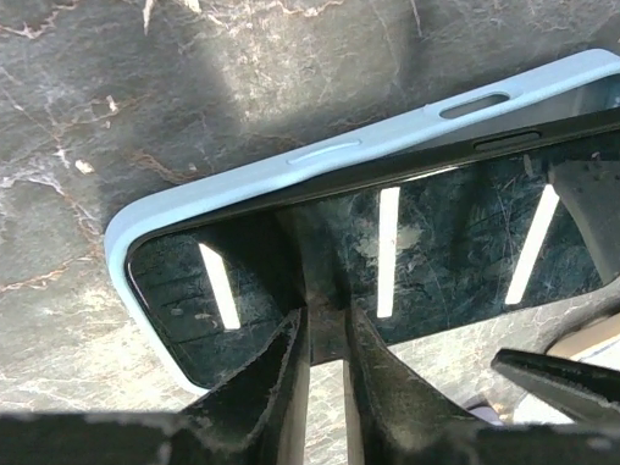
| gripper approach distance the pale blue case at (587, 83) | 4.3 centimetres |
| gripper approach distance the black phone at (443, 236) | 1.2 centimetres |
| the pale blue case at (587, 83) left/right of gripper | right |
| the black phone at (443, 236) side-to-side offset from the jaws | right: 3.2 centimetres |
